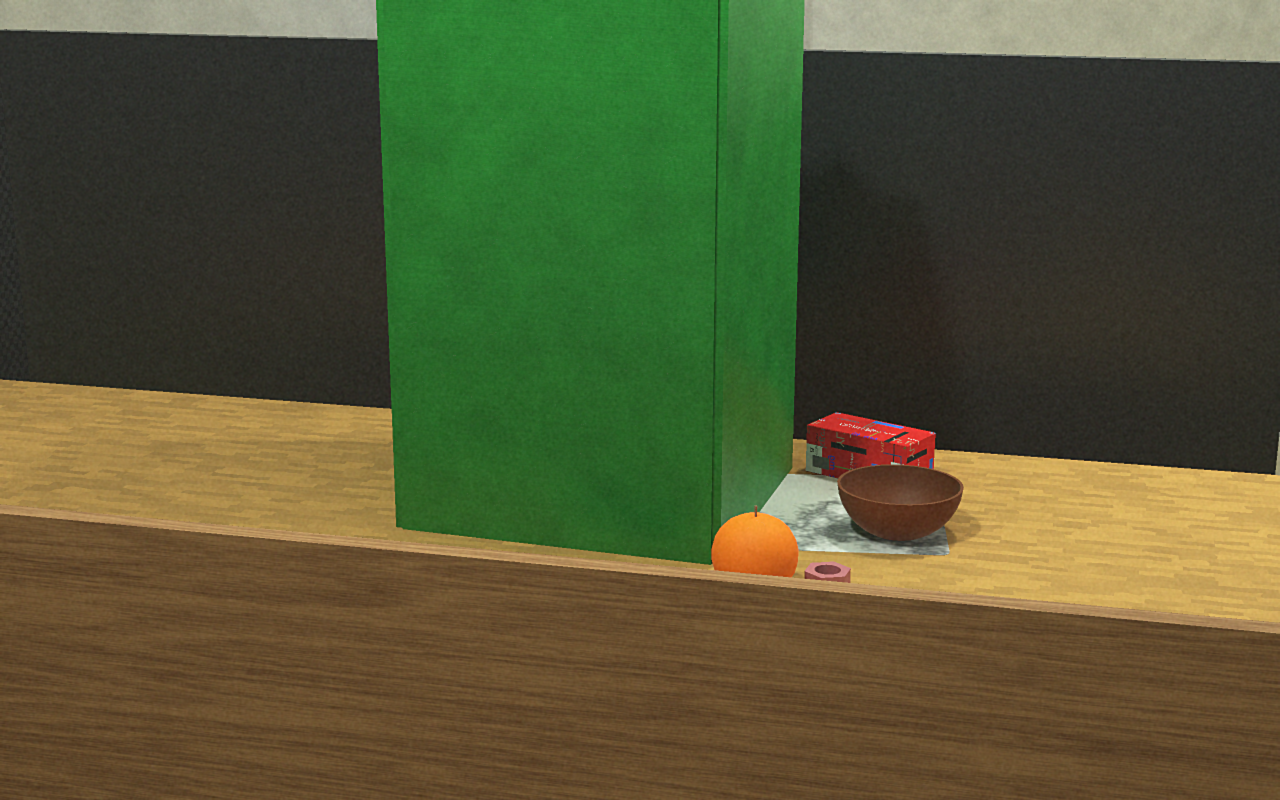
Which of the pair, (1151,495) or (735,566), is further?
(1151,495)

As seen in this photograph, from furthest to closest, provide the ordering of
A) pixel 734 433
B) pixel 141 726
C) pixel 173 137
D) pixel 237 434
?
pixel 173 137, pixel 237 434, pixel 734 433, pixel 141 726

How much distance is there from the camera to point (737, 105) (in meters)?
1.68

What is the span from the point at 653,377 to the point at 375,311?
0.87 metres

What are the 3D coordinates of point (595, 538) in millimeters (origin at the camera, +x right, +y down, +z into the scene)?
(-44, 136, 1794)

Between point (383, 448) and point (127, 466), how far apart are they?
0.29 m

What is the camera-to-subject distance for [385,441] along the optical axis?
214.0cm

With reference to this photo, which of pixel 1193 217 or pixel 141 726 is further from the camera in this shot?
pixel 1193 217

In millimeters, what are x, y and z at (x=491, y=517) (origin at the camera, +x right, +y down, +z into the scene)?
(-148, 117, 1823)

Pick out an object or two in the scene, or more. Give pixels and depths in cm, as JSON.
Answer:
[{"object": "box", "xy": [864, 445], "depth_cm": 198.0}]

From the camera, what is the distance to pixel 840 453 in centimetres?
200.2

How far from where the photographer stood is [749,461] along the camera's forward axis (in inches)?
72.63

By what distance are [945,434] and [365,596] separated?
3.659 feet

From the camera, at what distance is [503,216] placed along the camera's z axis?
173.2 cm

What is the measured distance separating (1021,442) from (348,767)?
3.773 ft

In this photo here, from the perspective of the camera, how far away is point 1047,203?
225.2cm

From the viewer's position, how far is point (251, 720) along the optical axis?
1.50 m

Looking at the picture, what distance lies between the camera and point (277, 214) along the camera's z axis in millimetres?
2508
